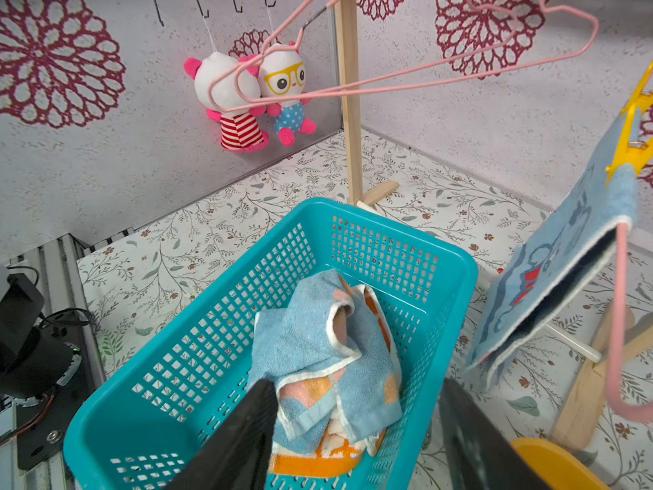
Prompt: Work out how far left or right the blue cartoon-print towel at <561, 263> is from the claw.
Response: 14.2 centimetres right.

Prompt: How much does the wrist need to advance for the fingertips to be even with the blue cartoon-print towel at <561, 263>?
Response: 10.3 centimetres.

